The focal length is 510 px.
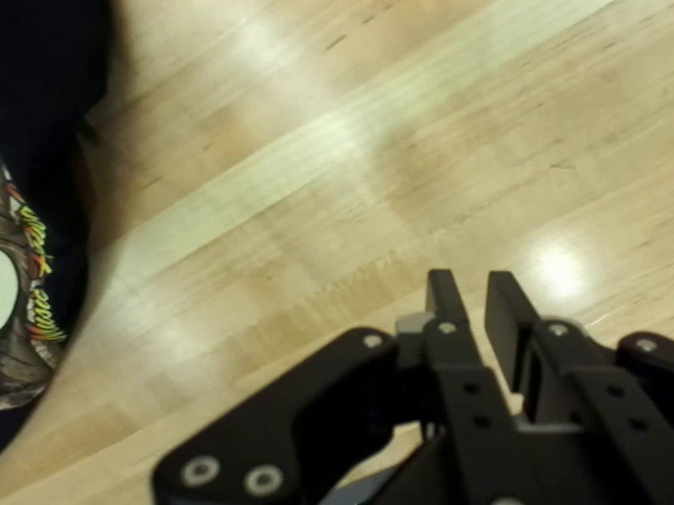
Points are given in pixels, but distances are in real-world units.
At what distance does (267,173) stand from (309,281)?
0.203 ft

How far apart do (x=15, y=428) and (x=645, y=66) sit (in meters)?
0.41

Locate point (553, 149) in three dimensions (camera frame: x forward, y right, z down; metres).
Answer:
(0.236, 0.103, -0.049)

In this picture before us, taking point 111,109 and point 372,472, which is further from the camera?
point 372,472

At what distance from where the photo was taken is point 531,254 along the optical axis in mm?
257

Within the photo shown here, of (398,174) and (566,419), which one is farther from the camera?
(398,174)

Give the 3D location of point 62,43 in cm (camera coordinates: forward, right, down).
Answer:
(23.2, -11.7, -9.0)

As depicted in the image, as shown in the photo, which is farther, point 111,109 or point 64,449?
point 64,449

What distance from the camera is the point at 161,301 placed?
0.30m

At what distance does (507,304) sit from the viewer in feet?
0.48

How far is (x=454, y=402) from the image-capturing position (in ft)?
0.29

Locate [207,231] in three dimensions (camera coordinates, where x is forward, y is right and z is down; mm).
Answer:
(281, -68, -11)

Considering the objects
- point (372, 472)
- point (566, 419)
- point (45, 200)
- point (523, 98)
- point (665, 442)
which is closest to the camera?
point (665, 442)

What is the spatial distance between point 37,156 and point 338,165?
13.7 centimetres

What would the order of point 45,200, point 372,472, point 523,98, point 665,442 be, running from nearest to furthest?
point 665,442 < point 523,98 < point 45,200 < point 372,472

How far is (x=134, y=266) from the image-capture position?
296 mm

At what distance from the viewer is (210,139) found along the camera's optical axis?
263 millimetres

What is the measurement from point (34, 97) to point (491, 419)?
0.24 m

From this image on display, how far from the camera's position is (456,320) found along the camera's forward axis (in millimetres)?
129

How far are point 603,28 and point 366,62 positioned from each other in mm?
105

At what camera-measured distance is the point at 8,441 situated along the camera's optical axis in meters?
0.35

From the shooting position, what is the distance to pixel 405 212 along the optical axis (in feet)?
0.85

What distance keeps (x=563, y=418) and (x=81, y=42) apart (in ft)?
0.79
